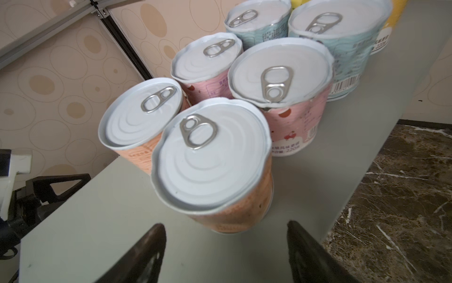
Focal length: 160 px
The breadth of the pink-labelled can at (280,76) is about 5.9 cm.
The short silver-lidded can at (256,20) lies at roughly 16.9 cm from the camera.
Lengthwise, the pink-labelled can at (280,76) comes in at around 8.3 cm.
